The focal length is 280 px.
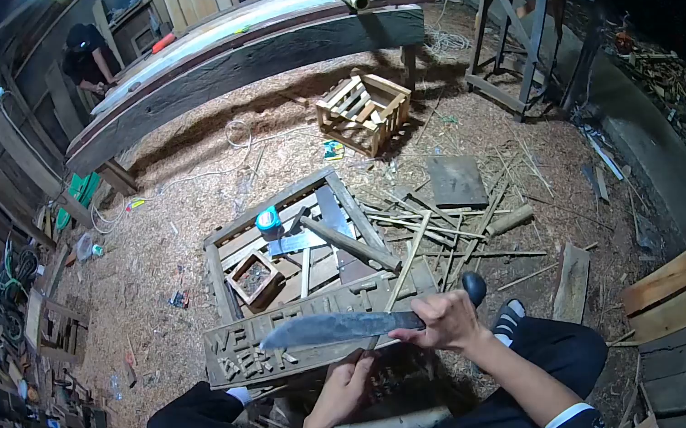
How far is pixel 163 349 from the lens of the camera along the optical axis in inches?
36.72

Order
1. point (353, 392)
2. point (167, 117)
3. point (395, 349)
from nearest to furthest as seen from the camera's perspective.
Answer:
point (353, 392), point (395, 349), point (167, 117)

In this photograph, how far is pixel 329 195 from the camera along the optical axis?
0.66 metres

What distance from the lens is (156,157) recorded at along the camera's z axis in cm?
146.7

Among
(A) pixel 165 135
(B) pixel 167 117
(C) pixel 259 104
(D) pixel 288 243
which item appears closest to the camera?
(D) pixel 288 243

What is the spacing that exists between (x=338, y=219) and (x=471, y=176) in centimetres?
67.1

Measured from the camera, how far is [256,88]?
57.48 inches

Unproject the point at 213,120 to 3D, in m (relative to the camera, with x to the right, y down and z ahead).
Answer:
(-0.752, -0.544, 1.436)

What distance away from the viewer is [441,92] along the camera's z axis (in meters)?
1.38

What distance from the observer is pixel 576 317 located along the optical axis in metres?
0.66

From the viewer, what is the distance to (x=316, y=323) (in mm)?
344

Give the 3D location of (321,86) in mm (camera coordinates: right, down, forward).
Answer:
(-125, -676, 1383)

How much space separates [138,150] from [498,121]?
2189 mm

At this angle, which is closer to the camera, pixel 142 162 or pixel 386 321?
pixel 386 321

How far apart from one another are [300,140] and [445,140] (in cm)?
67.7

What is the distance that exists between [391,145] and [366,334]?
39.65 inches

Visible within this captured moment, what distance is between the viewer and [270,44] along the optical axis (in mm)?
940

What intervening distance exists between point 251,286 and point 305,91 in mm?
1130

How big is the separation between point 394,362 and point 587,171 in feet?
4.23

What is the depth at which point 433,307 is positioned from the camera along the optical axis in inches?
13.95

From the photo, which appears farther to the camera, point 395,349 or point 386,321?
point 395,349

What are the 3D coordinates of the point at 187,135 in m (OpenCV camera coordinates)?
(-0.929, -0.470, 1.436)
